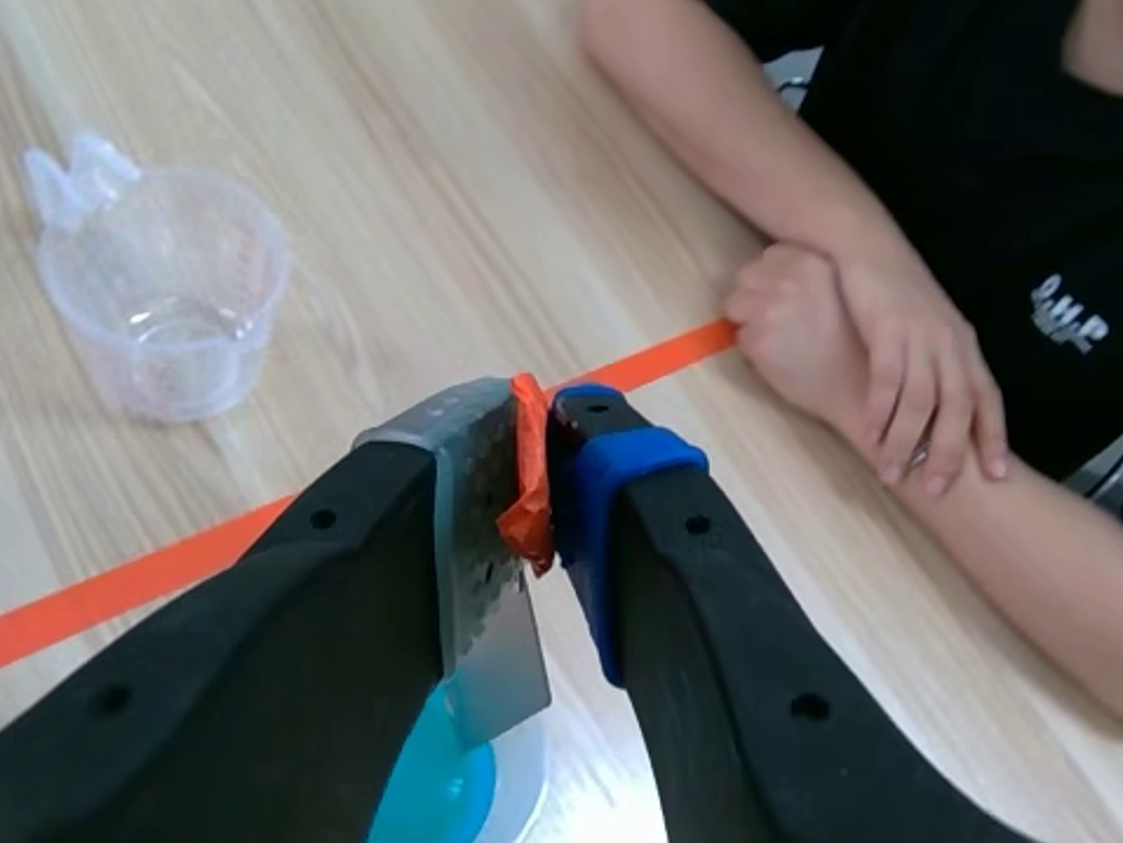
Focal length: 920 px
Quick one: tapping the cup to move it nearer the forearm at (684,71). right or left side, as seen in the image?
left
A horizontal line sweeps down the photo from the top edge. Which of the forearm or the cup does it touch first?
the forearm
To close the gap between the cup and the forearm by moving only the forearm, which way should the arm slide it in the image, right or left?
left
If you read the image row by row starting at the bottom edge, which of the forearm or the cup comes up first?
the cup
